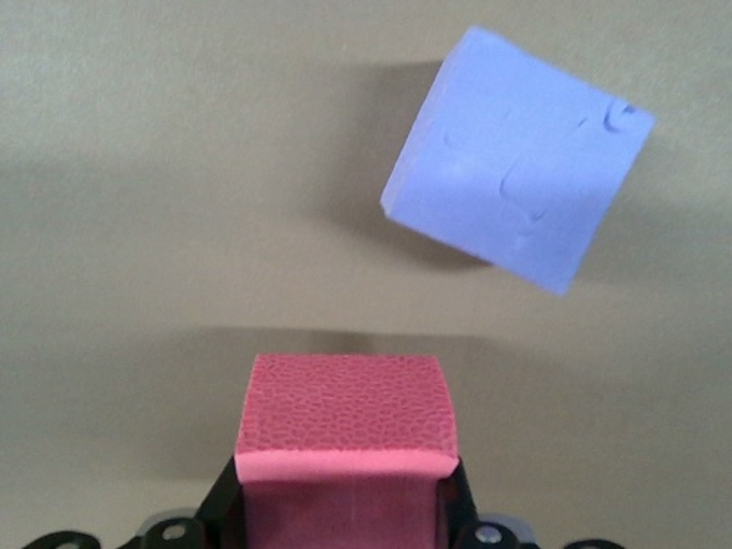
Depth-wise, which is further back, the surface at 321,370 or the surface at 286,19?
surface at 286,19
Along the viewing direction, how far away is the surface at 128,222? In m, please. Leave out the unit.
0.226
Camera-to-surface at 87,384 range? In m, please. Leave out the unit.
0.239
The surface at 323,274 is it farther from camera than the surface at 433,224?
yes
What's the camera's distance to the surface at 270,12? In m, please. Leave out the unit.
0.211
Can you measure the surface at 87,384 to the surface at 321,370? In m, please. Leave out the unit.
0.119
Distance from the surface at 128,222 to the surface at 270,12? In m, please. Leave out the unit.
0.096
